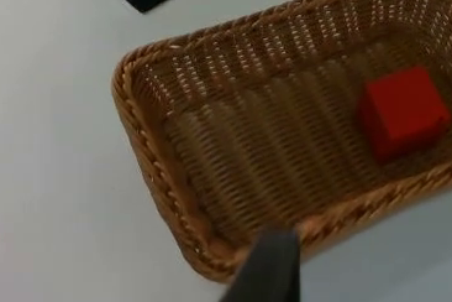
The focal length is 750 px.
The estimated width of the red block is 64 mm.
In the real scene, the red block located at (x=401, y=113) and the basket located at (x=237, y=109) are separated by 135 mm, point to point.
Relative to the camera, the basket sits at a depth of 601 mm.
